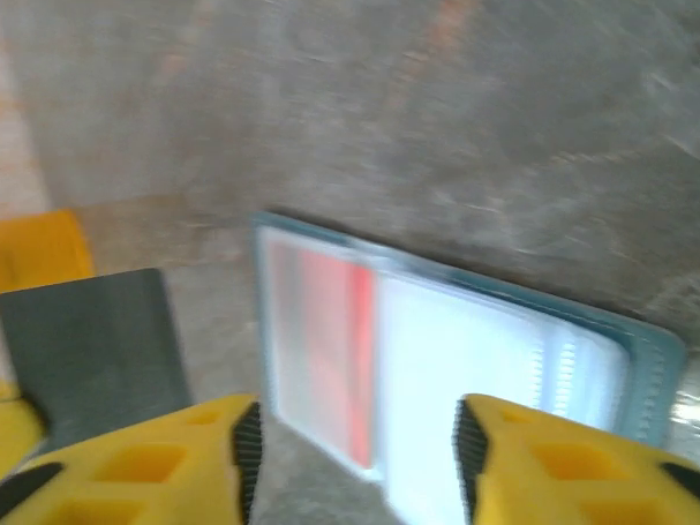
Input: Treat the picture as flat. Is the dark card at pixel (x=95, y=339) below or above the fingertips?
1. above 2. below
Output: 1. above
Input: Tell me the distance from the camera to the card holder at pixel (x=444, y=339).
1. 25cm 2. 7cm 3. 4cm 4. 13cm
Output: 4. 13cm
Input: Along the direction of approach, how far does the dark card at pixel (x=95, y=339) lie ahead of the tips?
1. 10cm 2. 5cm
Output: 2. 5cm
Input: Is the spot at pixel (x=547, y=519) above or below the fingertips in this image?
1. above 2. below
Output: 2. below
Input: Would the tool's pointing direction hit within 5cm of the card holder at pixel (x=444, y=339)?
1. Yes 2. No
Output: 1. Yes
